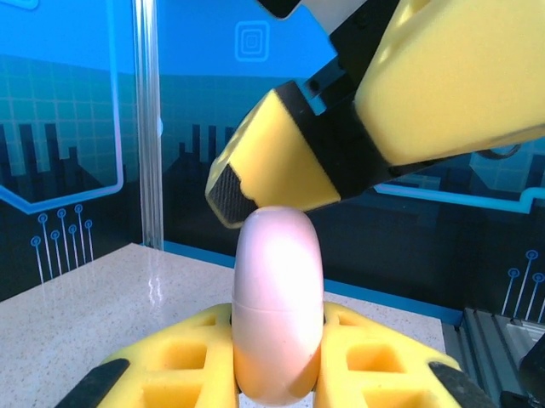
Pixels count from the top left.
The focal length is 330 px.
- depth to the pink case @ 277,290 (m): 0.07
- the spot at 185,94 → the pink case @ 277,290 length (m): 0.76
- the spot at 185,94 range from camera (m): 0.75
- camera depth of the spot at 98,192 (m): 0.71
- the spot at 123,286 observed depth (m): 0.63
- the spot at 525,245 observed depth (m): 0.57
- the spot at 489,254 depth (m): 0.59
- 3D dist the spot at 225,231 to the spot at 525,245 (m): 0.60
